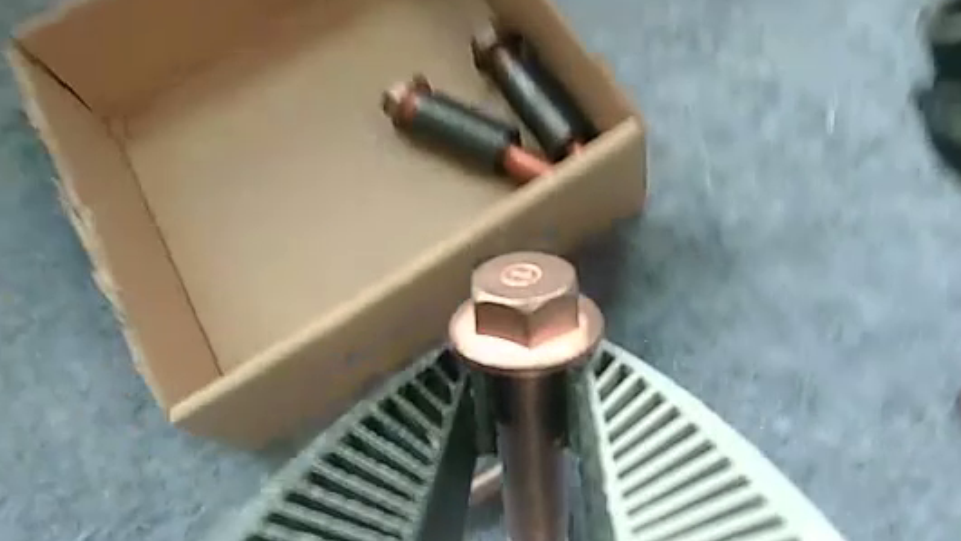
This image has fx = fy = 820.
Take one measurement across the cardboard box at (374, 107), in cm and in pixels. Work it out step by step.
Physical span ≈ 15.6 cm
Endpoints: (95, 268), (552, 6)
Span in the image = √((552 − 95)² + (268 − 6)²) = 527 px
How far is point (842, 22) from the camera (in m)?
0.30
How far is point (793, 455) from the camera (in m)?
0.24
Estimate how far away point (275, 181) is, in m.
0.30
